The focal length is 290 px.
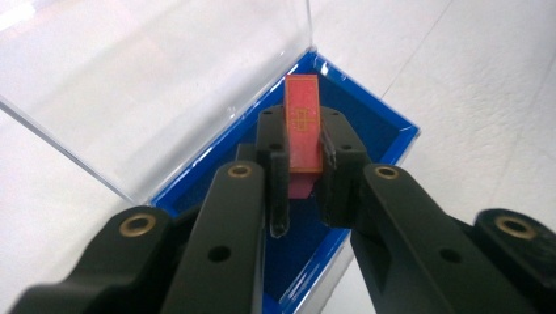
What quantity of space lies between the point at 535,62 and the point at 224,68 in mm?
243

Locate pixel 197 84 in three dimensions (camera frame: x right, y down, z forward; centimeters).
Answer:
(-5.0, -4.5, 17.7)

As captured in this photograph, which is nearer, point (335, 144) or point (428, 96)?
point (335, 144)

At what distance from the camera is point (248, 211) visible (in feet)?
0.212

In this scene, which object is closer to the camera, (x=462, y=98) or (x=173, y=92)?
(x=173, y=92)

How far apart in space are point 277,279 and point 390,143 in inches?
3.80

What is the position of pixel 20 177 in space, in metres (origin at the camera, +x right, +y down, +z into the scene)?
(-0.132, 0.010, 0.145)

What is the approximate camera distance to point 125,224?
2.48 inches

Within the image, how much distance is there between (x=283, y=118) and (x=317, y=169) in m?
0.023

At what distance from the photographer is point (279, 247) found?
13.4 centimetres

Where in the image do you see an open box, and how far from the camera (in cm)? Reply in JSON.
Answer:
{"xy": [386, 135], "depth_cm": 16.4}

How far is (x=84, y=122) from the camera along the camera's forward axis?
6.26 inches

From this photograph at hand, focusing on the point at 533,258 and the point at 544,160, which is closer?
the point at 533,258

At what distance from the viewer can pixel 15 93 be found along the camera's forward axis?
160mm

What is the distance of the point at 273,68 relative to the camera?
0.188m

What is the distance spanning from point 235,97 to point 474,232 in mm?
143

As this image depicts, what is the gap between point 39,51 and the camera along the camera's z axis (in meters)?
0.171

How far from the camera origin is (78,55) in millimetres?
173
